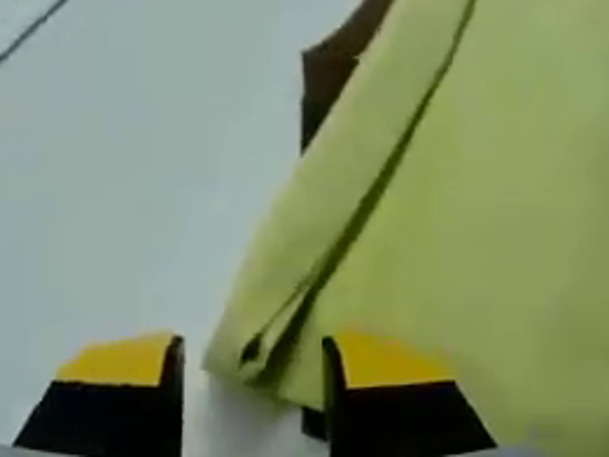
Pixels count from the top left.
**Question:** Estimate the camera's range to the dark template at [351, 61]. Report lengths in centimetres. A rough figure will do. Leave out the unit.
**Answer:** 19

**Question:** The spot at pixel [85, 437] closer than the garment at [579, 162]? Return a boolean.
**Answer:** True

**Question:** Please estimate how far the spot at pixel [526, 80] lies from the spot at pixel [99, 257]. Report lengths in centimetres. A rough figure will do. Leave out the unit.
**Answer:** 17

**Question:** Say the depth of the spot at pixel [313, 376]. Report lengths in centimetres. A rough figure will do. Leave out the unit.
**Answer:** 14

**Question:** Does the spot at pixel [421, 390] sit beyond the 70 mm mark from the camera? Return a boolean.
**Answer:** True

